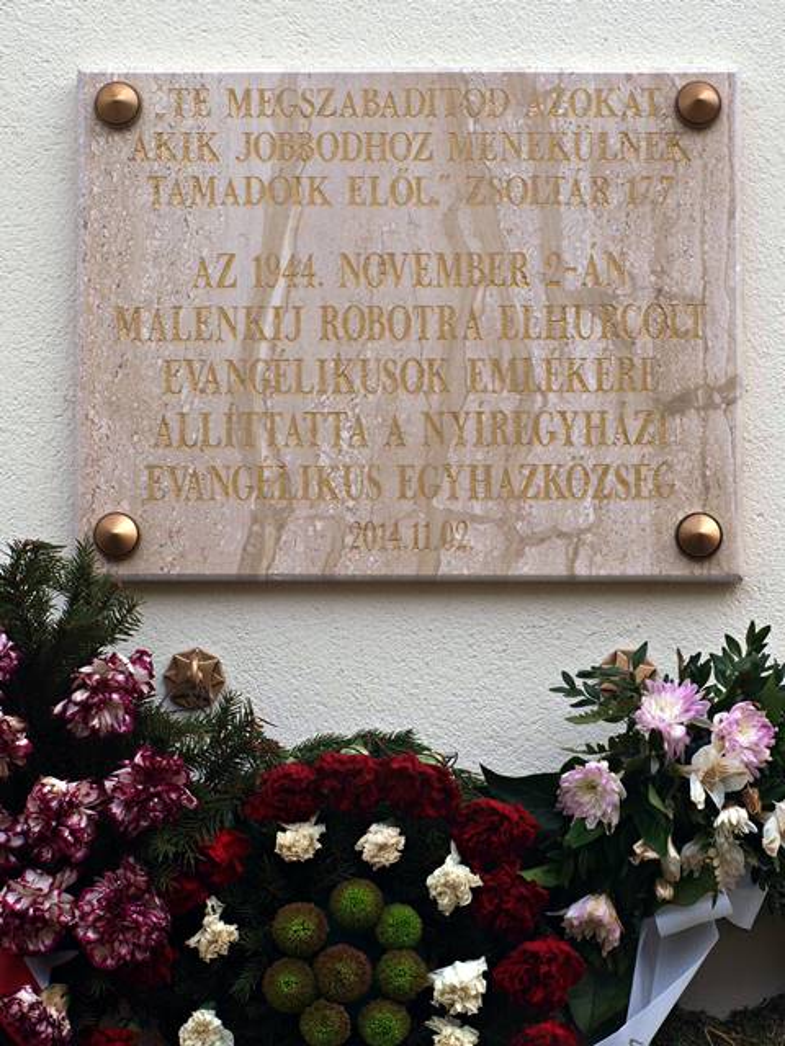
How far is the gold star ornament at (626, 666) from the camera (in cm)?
335.0
